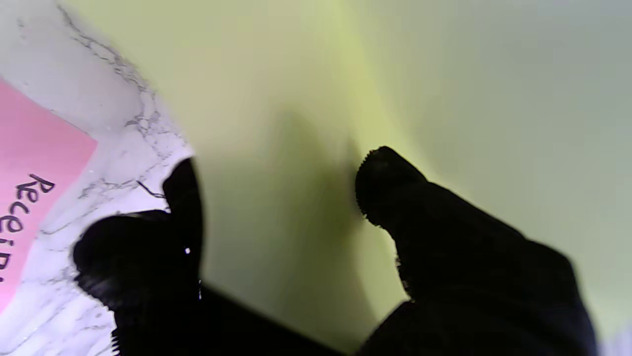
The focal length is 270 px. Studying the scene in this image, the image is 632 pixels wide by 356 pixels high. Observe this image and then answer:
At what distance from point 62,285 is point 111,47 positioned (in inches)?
7.11

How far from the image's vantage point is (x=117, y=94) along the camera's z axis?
0.213 metres

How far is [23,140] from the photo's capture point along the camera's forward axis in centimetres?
15.6

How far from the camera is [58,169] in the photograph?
0.179m

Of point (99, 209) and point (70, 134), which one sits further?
point (99, 209)

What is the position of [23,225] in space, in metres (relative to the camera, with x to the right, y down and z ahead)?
(-0.178, 0.028, 0.165)

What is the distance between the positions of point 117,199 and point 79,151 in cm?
5.5

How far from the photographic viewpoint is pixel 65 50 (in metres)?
0.169

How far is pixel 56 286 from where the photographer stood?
192 millimetres

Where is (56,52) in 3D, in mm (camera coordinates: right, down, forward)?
(-157, -80, 165)

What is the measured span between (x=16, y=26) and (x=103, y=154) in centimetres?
9.3

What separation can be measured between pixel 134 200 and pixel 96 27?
0.142 m

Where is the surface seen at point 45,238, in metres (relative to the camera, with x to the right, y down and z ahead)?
(-0.178, 0.039, 0.179)

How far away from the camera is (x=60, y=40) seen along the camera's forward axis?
0.544ft

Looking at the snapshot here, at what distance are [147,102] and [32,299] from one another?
0.171 m

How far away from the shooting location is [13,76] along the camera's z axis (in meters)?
0.146

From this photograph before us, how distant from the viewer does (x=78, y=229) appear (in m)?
0.203

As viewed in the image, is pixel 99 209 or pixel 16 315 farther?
pixel 99 209

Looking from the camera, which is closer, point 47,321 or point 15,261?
point 15,261

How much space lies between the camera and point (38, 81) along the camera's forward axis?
15.8cm

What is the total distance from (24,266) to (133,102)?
5.50 inches
